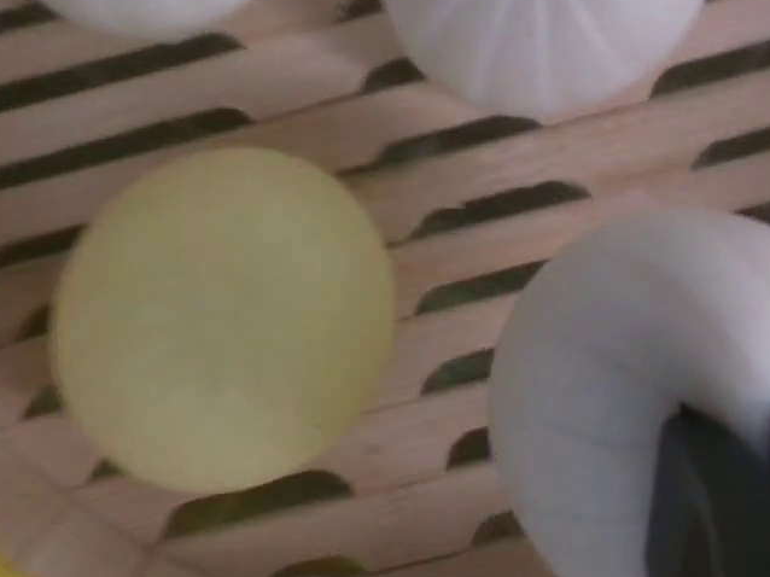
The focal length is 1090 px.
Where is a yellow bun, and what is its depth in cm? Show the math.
Position in the image: (222, 315)
Endpoints: (83, 430), (365, 210)
Size in the image = √((365 − 83)² + (430 − 210)²) = 358 px
Real size ≈ 5.8 cm
Distance from the camera = focal length × real size / size in the image = 1090 × 5.8 / 358 = 17.7 cm
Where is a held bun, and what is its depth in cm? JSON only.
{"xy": [657, 347], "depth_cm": 11.3}
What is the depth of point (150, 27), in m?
0.19
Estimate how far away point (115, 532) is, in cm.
19.5
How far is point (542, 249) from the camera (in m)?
0.20
